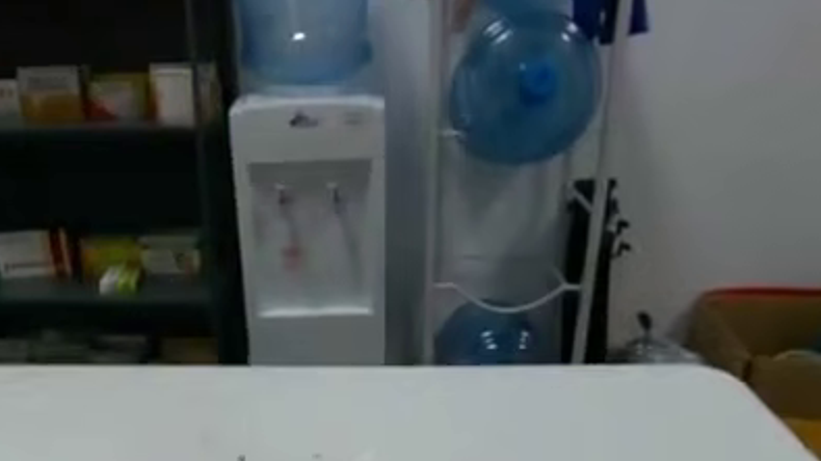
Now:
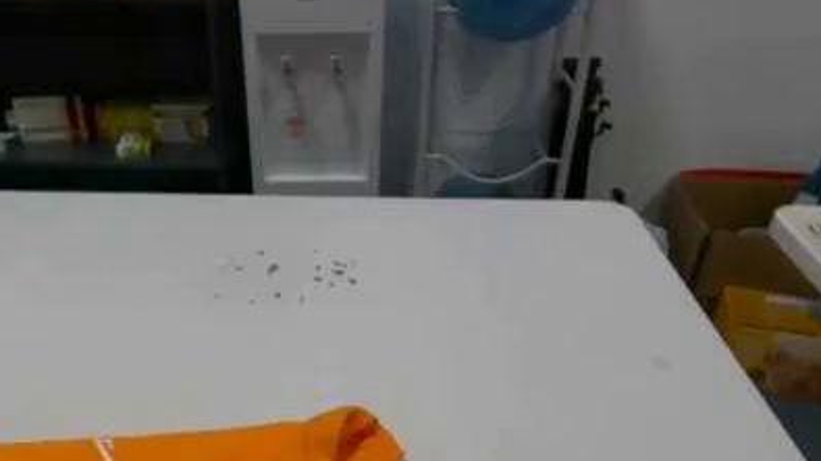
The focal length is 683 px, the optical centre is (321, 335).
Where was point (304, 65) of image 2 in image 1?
[300, 193]
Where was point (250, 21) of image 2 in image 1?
[242, 151]
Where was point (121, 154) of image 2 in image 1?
[104, 289]
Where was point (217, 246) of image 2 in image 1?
[179, 450]
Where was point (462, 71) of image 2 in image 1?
[467, 195]
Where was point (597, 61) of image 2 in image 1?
[613, 182]
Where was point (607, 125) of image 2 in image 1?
[626, 246]
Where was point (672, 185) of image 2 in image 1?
[700, 305]
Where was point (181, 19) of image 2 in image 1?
[170, 150]
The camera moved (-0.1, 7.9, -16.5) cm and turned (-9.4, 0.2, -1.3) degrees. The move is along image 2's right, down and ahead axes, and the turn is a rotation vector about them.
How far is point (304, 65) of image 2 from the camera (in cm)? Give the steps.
Match in image 1: (300, 193)
Lens distortion: small
With the camera's turn undone = (300, 193) rotated by (9.4, -0.2, 1.3) degrees = (301, 70)
Shift in y = 70 - 65 = 5 px, too small to triangulate
Estimated depth ~ 145.1 cm
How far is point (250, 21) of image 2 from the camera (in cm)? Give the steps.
Match in image 1: (242, 151)
Lens distortion: small
With the camera's turn undone = (242, 151) rotated by (9.4, -0.2, 1.3) degrees = (240, 22)
Shift in x = 240 - 250 = -10 px
Pixels from centre = 240 - 321 = -81 px
Depth = (focal length * move right - pixels from centre * move ahead) / shift = (683 * (-0.1) - (-81) * (-16.5)) / (-10) = (-68.3 - 1336.5) / (-10) = -1404.8 / (-10) = 140.5 cm
